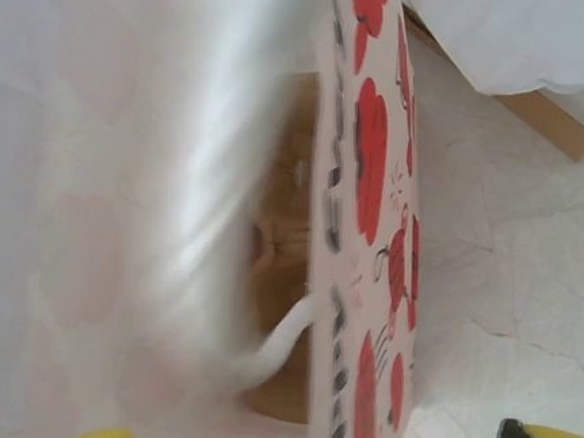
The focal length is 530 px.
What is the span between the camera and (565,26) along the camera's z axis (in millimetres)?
287

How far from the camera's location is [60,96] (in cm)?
20.7

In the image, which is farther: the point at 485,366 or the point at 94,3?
the point at 485,366

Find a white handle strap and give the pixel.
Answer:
[283,335]

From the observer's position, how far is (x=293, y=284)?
0.369m

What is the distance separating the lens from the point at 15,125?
186mm

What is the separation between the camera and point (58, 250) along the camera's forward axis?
0.208 meters

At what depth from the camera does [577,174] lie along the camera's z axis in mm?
328

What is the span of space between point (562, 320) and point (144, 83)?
10.80 inches

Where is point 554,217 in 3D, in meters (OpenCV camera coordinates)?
(0.165, -0.001, 0.329)

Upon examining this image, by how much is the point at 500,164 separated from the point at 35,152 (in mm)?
272

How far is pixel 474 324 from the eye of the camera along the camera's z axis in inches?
13.19

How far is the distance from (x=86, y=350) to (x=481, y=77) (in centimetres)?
24.3

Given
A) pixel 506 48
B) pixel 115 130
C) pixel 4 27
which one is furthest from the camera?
pixel 506 48

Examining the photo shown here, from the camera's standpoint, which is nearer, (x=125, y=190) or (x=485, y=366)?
(x=125, y=190)

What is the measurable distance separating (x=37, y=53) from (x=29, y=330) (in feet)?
0.325

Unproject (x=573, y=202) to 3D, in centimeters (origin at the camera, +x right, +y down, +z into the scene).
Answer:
(17.6, -1.0, 32.6)

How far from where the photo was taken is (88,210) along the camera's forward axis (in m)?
0.225
